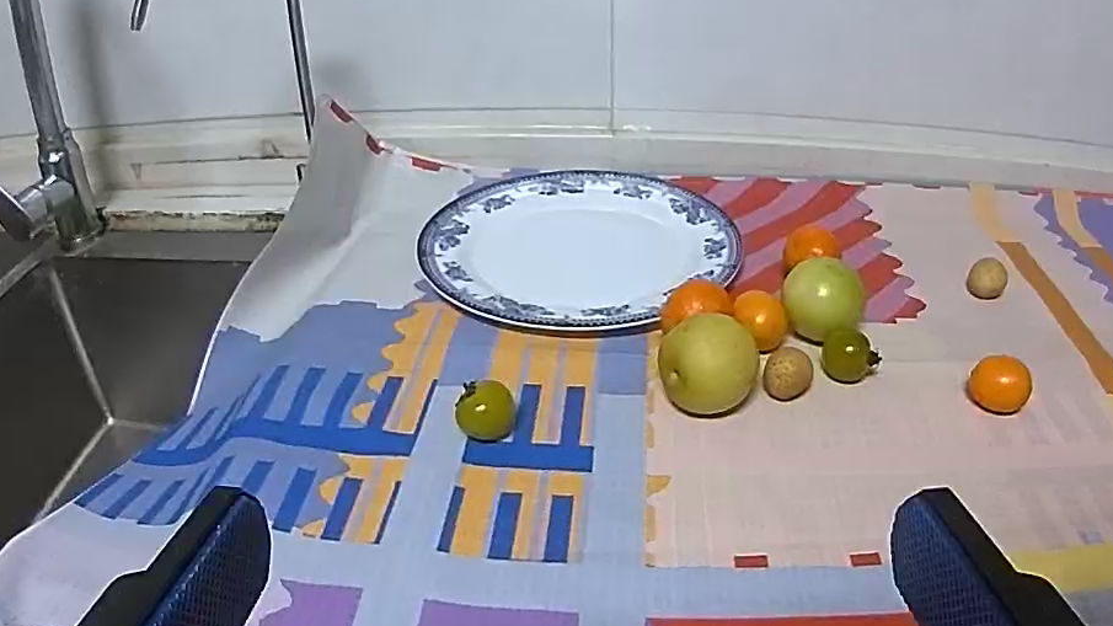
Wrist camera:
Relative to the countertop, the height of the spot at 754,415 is 0.0 centimeters.
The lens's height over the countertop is 24.8 centimeters.
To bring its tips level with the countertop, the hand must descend 15.2 centimeters.
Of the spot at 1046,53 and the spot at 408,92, the spot at 1046,53 is higher.
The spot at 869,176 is 2.0 centimeters above the countertop.
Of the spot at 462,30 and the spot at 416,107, the spot at 416,107 is lower.
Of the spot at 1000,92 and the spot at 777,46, the spot at 777,46 is higher.
